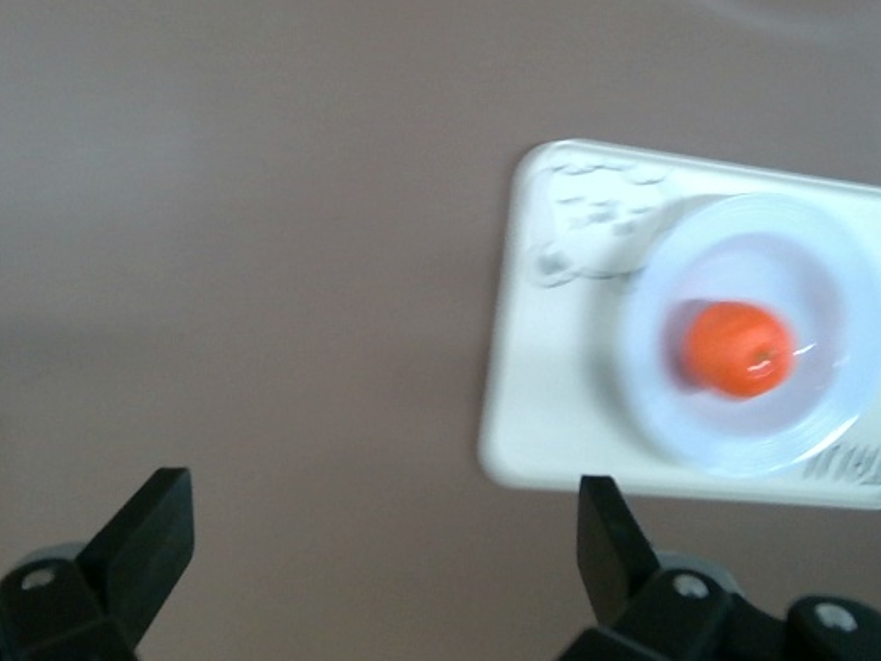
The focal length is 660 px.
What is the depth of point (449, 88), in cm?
49.0
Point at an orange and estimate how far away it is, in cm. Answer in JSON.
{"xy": [736, 346], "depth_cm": 48.4}
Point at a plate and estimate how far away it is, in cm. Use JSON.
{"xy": [829, 280], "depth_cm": 53.9}
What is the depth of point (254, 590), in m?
0.50
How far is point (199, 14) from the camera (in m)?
0.46
